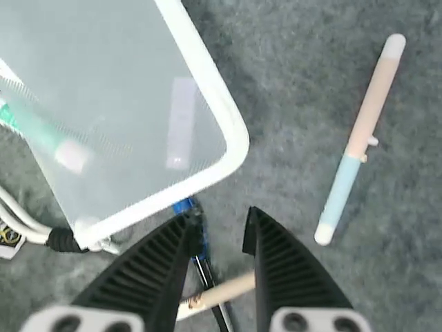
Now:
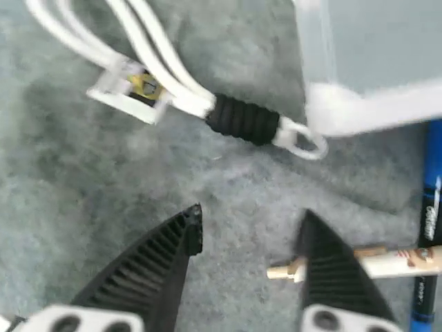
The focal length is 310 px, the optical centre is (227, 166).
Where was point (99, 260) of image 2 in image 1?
out of view
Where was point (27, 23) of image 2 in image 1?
out of view
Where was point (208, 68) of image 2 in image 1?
[48, 213]
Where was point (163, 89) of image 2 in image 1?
[23, 233]
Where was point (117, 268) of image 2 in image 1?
on the gripper
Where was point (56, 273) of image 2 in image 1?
out of view
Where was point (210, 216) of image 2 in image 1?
hidden
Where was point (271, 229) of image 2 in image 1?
hidden
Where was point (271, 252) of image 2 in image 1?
hidden
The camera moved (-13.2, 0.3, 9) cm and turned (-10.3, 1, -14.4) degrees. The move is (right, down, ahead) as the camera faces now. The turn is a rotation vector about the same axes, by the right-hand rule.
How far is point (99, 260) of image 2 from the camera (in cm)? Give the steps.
Match in image 1: out of view, so can't triangulate
Estimated depth ≈ 18.4 cm
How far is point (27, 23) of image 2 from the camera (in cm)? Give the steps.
Match in image 1: out of view, so can't triangulate
Estimated depth ≈ 15.3 cm
